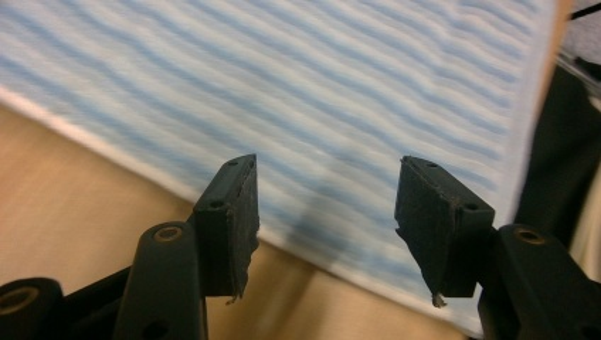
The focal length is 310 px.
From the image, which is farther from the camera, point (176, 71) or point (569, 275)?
point (176, 71)

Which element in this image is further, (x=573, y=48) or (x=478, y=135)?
(x=573, y=48)

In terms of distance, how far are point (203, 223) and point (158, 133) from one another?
8.7 cm

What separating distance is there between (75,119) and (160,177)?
0.047 meters

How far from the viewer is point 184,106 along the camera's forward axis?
0.483ft

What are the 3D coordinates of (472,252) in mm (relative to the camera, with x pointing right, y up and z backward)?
(41, -20, -74)

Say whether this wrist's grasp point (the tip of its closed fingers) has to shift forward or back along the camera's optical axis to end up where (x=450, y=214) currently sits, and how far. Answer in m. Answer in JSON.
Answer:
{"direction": "back", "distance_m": 0.040}

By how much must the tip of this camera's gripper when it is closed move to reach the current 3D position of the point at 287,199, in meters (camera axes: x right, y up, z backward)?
(-0.016, -0.006, -0.030)

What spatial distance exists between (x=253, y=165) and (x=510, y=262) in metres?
0.071

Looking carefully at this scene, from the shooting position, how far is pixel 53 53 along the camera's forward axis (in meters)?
0.144

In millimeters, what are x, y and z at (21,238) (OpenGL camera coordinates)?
(-110, -27, -121)

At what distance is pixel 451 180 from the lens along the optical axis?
0.279 feet

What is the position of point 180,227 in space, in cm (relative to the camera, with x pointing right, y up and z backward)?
(-2.8, -1.3, -7.1)

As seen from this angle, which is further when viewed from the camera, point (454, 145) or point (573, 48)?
point (573, 48)

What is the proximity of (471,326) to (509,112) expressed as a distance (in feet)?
0.401

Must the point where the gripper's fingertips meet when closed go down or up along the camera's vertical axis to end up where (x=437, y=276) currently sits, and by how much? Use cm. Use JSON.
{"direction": "down", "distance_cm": 2.0}

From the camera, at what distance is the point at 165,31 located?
15.6cm

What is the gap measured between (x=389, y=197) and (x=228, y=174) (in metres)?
0.092

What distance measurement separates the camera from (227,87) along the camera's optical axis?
6.06 inches

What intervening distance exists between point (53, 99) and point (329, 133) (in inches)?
5.06

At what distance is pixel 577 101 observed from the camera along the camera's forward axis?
22.2cm

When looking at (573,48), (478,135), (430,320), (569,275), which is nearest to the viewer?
(569,275)

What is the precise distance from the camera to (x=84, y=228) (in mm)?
125

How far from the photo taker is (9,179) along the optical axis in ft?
0.412

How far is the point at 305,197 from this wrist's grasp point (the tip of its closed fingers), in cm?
3.3

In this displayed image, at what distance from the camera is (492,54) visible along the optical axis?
19.1cm

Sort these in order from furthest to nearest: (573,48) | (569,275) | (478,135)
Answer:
(573,48) → (478,135) → (569,275)
